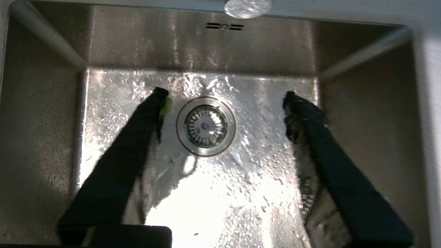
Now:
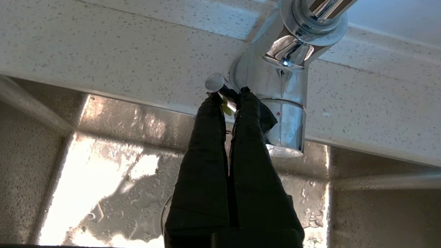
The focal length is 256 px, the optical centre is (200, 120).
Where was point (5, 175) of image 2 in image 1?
[42, 96]
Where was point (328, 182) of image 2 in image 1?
[315, 77]
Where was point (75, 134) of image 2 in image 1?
[88, 70]
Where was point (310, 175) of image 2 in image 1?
[298, 73]
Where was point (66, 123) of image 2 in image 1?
[79, 57]
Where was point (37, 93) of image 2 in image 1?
[54, 17]
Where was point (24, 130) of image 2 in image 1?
[48, 58]
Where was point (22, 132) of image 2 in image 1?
[47, 60]
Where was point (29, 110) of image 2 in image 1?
[48, 39]
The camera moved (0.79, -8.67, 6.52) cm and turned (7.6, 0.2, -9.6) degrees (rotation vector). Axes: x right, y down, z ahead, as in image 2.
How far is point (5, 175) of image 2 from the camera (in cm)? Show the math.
In image 1: (42, 96)
Lens distortion: small
With the camera's turn undone = (42, 96) rotated by (-7.6, -0.2, 9.6) degrees = (46, 104)
Disparity in y = 104 − 175 = -71 px
Pixels from centre = 104 − 120 = -16 px
Depth = (focal length × move down − pixels from centre × move ahead) / disparity = (256 × (-8.67) − (-16) × 6.52) / (-71) = (-2219.52 − (-104.32)) / (-71) = -2115.2 / (-71) = 29.8 cm
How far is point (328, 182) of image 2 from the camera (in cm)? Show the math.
In image 1: (315, 77)
Lens distortion: small
With the camera's turn undone = (315, 77) rotated by (-7.6, -0.2, 9.6) degrees = (316, 131)
Disparity in y = 131 − 182 = -51 px
Pixels from centre = 131 − 120 = 11 px
Depth = (focal length × move down − pixels from centre × move ahead) / disparity = (256 × (-8.67) − 11 × 6.52) / (-51) = (-2219.52 − 71.72) / (-51) = -2291.24 / (-51) = 44.9 cm
